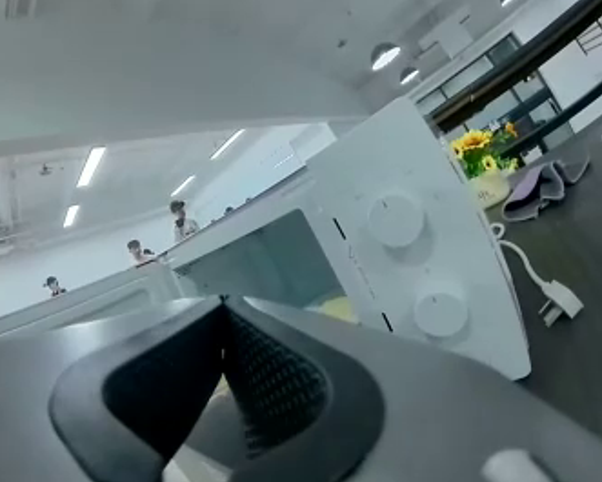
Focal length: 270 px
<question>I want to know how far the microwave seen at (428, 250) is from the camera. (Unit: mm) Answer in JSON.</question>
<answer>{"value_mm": 205}</answer>
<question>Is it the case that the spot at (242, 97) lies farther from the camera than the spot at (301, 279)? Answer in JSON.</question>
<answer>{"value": true}</answer>
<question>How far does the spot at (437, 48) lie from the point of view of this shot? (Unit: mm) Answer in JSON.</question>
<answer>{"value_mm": 4822}</answer>
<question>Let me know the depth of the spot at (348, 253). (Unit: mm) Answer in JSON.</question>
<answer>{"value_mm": 277}</answer>
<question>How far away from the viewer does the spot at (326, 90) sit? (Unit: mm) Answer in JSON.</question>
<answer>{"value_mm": 4567}</answer>
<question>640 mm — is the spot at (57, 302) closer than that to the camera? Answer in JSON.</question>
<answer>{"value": true}</answer>
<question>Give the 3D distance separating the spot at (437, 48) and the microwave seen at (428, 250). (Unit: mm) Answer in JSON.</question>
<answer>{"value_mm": 6683}</answer>
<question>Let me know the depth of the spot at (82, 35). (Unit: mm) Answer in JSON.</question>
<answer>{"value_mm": 1433}</answer>
